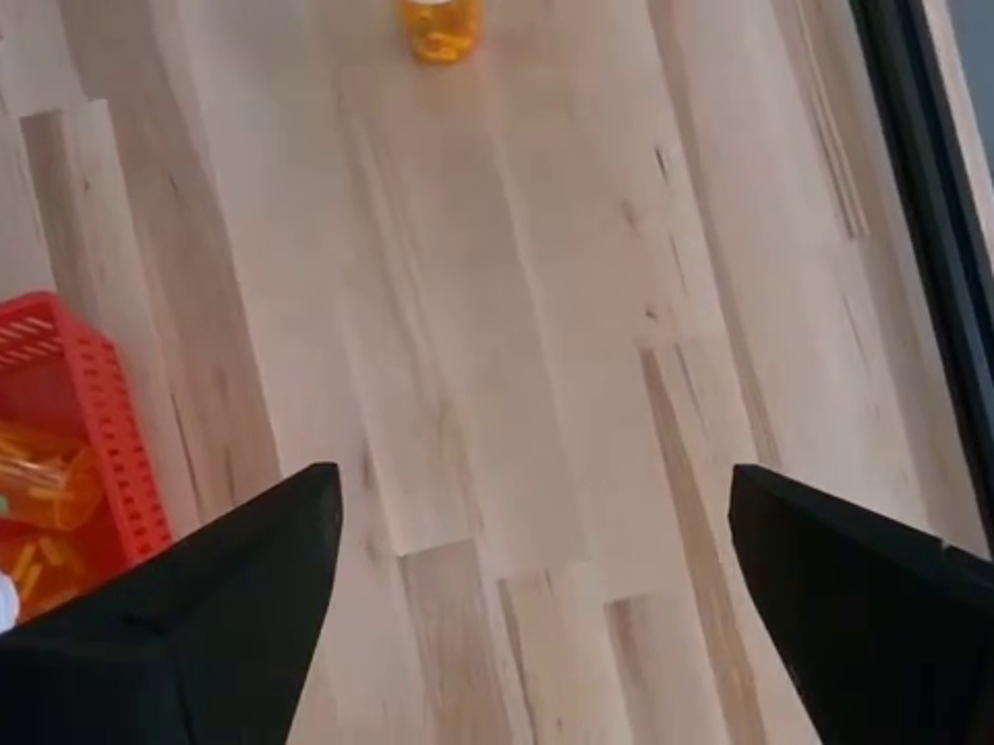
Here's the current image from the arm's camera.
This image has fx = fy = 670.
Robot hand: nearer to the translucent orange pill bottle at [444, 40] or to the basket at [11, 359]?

the translucent orange pill bottle

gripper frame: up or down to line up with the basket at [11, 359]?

down

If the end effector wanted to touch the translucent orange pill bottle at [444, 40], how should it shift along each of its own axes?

left by 1.1 inches / up by 3.6 inches / forward by 9.6 inches

